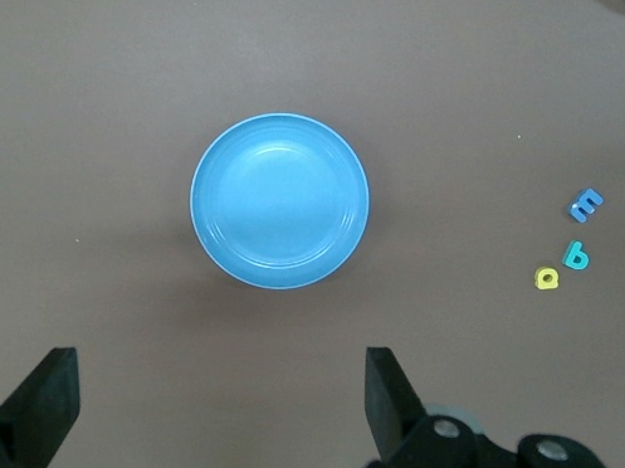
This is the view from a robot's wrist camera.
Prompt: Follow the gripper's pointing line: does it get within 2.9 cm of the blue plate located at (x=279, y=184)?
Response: No.

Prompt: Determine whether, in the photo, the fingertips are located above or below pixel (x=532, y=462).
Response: The fingertips appear above pixel (x=532, y=462) in the photo.

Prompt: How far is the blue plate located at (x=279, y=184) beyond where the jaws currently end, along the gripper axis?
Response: 39.8 cm along the approach axis.

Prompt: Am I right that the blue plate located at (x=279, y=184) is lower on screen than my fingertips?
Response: No.

